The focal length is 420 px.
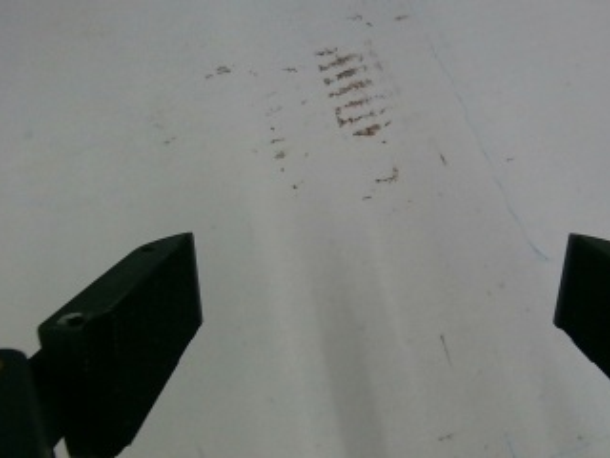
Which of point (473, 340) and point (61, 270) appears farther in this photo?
point (61, 270)

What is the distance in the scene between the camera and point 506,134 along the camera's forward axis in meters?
0.241

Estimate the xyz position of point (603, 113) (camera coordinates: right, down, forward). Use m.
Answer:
(0.185, -0.072, 0.241)

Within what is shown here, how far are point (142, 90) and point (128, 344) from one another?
0.786 feet

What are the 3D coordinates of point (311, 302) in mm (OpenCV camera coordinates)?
(4, 38, 216)

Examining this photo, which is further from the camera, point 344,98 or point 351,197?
point 344,98

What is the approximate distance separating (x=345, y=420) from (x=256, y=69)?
214mm

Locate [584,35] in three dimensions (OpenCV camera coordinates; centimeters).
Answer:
(18.9, -13.1, 26.4)

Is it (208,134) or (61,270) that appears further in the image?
(208,134)

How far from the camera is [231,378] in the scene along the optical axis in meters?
0.206

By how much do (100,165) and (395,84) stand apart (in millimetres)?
187

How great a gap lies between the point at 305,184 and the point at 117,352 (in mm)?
180

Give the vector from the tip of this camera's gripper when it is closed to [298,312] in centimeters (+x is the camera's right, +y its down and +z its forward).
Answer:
(-2.1, 3.6, 10.3)

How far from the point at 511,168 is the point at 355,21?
0.145 meters

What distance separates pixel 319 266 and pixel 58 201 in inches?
6.12

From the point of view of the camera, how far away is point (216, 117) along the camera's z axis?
0.261 metres

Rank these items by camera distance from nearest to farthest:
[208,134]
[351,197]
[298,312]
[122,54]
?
[298,312]
[351,197]
[208,134]
[122,54]

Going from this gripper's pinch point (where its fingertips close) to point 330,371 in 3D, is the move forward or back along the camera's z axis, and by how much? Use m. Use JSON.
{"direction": "forward", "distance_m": 0.091}

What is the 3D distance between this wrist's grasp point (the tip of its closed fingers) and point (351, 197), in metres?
0.126

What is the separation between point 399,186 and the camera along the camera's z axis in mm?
235

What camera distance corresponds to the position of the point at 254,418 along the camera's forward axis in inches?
7.81

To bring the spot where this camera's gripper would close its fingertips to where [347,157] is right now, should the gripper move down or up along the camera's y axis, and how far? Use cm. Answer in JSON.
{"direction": "up", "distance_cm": 4.9}

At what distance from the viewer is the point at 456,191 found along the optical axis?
231 millimetres

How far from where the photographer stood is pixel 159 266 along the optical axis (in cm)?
8.2

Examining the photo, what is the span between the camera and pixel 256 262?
0.226 m

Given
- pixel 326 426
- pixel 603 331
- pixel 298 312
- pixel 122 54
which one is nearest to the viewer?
pixel 603 331

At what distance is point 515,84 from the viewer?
253 mm
